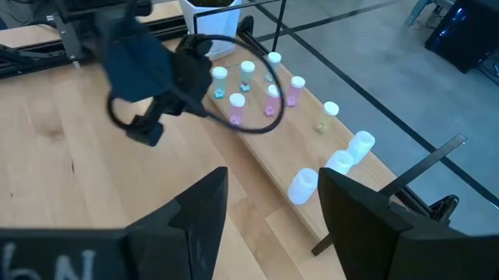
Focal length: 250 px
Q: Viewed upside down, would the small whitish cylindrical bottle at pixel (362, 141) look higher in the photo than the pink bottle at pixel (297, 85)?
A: yes
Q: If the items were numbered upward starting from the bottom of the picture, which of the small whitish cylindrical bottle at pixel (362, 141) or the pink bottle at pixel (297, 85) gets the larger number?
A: the pink bottle
